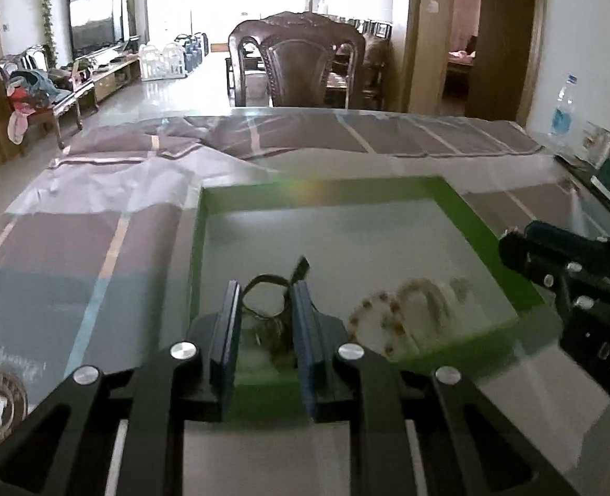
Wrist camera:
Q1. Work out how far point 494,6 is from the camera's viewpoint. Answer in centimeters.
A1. Maybe 210.4 cm.

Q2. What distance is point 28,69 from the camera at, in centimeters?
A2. 192.6 cm from the camera.

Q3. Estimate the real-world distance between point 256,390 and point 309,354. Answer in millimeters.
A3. 104 mm

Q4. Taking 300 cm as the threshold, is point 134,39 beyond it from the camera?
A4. yes

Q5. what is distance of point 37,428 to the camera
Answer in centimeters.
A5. Maybe 4.3 cm.

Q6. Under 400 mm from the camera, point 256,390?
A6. yes

